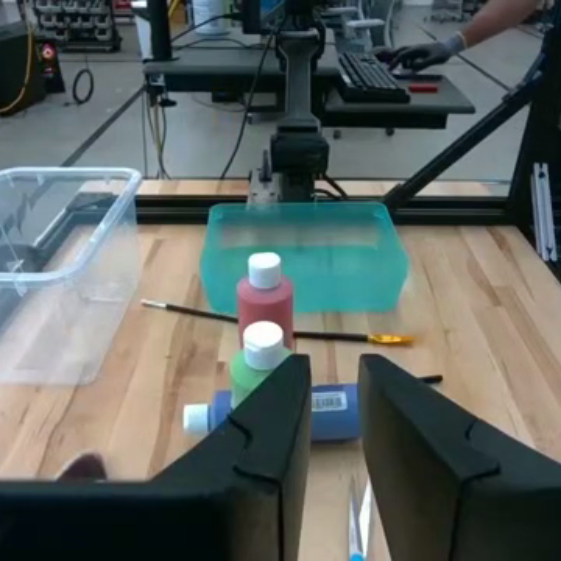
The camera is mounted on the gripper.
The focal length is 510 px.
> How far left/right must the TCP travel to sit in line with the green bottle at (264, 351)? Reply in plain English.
Compared with the fingertips, the green bottle at (264, 351) sits off to the side by 0.028 m left.
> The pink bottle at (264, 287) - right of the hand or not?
No
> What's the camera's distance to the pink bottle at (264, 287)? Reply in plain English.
From the lens, the pink bottle at (264, 287) is about 0.424 m away.
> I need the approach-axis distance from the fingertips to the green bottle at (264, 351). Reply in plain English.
Along the gripper's pointing direction, the green bottle at (264, 351) lies ahead of the fingertips by 0.202 m.
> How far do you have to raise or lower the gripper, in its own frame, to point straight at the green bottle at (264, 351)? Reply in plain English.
The up/down move of the end effector in its own frame that lines it up with the green bottle at (264, 351) is 0.099 m down.
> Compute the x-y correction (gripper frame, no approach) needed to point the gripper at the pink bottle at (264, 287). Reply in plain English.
In gripper coordinates, pointing the fingers straight at the pink bottle at (264, 287) calls for a shift of 0.034 m left and 0.090 m down.
